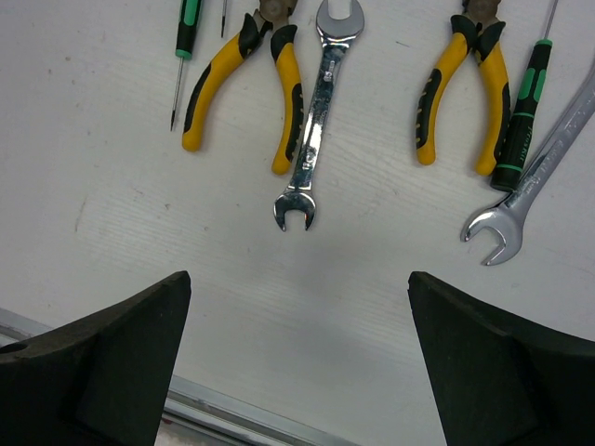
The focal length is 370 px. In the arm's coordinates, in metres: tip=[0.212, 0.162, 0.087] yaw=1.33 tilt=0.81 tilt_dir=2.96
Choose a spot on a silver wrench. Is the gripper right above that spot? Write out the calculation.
Silver wrench: pixel (313, 111)
Spot straight below the gripper: (307, 254)
Error right in the picture ~ 0.005 m
Error up in the picture ~ 0.095 m
Picture right, in the arm's axes = (cos(yaw), sin(yaw)) = (cos(1.33), sin(1.33)) = (0.238, 0.971)
Picture up, in the arm's axes = (-sin(yaw), cos(yaw)) = (-0.971, 0.238)
Move = error right * picture right + error up * picture up = 0.005 * (0.238, 0.971) + 0.095 * (-0.971, 0.238) = (-0.091, 0.027) m
New position = tip + move = (0.212, 0.162) + (-0.091, 0.027) = (0.121, 0.189) m
Distance to move = sqrt((-0.091)**2 + 0.027**2) = 0.095 m
Lined up (within 0.02 m)? 0.095 >= 0.02, so no
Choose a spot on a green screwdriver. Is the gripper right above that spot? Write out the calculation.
Green screwdriver: pixel (521, 121)
Spot straight below the gripper: (307, 254)
Error right in the picture ~ 0.136 m
Error up in the picture ~ 0.085 m
Picture right, in the arm's axes = (cos(yaw), sin(yaw)) = (cos(1.33), sin(1.33)) = (0.238, 0.971)
Picture up, in the arm's axes = (-sin(yaw), cos(yaw)) = (-0.971, 0.238)
Move = error right * picture right + error up * picture up = 0.136 * (0.238, 0.971) + 0.085 * (-0.971, 0.238) = (-0.050, 0.152) m
New position = tip + move = (0.212, 0.162) + (-0.050, 0.152) = (0.162, 0.314) m
Distance to move = sqrt((-0.050)**2 + 0.152**2) = 0.160 m
Lined up (within 0.02 m)? 0.160 >= 0.02, so no
